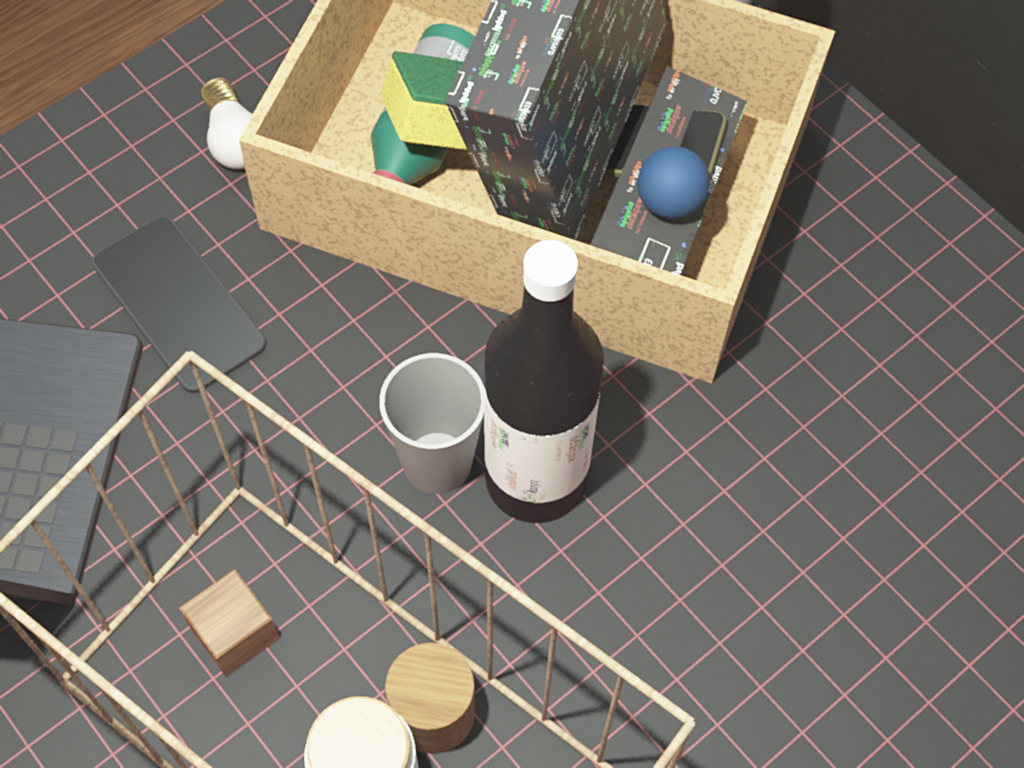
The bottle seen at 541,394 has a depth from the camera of 957 millimetres.
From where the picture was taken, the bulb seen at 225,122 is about 1233 millimetres away.
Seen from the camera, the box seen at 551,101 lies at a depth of 1028 millimetres.
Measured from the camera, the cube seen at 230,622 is 1048 millimetres away.
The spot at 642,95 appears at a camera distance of 1305 millimetres.
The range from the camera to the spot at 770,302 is 1219 millimetres.
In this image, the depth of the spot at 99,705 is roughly 1019 millimetres.
